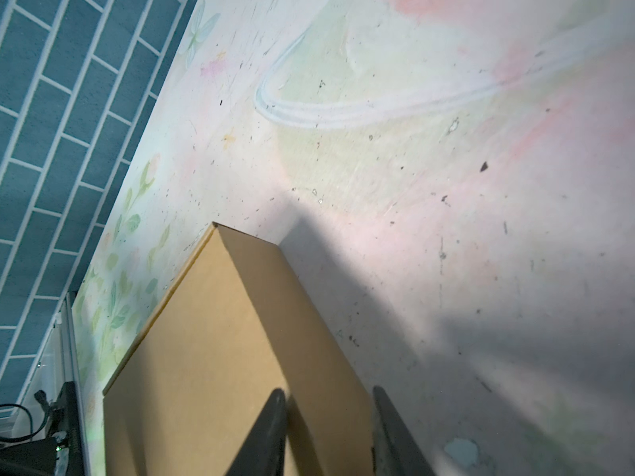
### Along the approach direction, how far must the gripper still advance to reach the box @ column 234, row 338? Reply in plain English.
About 3.2 centimeters along the axis.

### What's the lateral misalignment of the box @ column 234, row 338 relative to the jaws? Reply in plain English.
Probably 4.0 centimeters left.

